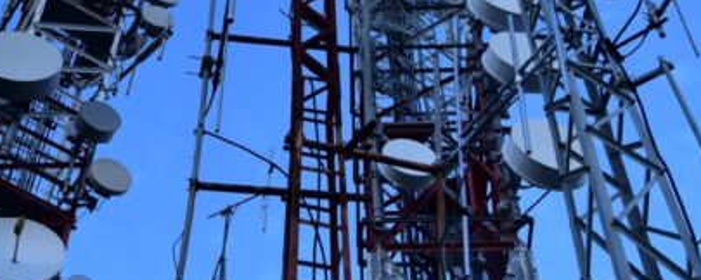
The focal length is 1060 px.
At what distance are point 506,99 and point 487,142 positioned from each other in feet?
15.2

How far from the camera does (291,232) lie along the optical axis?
12198 mm

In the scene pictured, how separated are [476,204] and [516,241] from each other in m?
1.57

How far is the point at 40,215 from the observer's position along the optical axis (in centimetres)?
2020

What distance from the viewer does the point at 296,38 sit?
1450 centimetres

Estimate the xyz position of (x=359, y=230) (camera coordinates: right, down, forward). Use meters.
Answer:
(0.11, 1.17, 13.85)

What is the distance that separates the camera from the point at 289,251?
12.1 metres

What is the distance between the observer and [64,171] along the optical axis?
2102 centimetres

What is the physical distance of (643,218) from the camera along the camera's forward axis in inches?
350

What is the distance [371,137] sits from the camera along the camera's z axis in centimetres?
1405

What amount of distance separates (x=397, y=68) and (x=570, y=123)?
841 centimetres

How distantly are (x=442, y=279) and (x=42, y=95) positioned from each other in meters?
11.1

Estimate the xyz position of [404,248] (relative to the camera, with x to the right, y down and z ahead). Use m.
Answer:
(0.66, 1.35, 13.48)

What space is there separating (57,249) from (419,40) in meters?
7.34

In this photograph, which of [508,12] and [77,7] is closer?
[508,12]

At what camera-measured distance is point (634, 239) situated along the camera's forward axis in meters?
8.44

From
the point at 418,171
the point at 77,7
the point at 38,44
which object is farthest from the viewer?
the point at 77,7

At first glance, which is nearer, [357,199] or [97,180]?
[357,199]

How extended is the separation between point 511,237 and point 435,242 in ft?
5.73

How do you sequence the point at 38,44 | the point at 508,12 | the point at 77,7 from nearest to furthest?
the point at 508,12 < the point at 38,44 < the point at 77,7

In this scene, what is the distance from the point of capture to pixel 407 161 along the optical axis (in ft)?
43.0

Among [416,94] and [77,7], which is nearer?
[416,94]

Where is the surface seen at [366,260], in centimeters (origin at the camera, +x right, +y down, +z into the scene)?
(19, 151, 1348)
